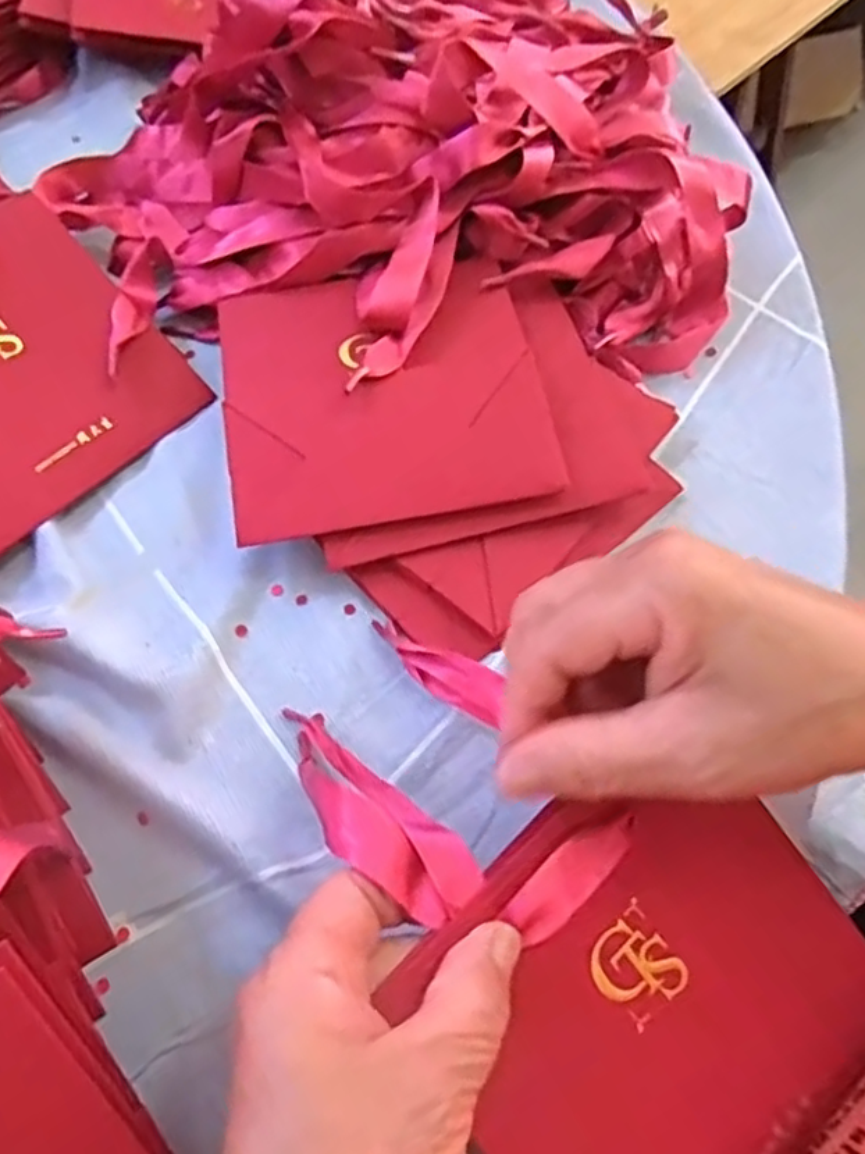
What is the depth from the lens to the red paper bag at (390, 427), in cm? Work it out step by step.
Edges: (223, 425), (540, 374)
True size across the line of sight ~ 14.5 cm
Size in the image = sqrt((540 - 223)**2 + (425 - 374)**2) = 321 px
Focal length ~ 810 px
Depth = focal length * true size / size in the image = 810 * 14.5 / 321 = 36.6 cm
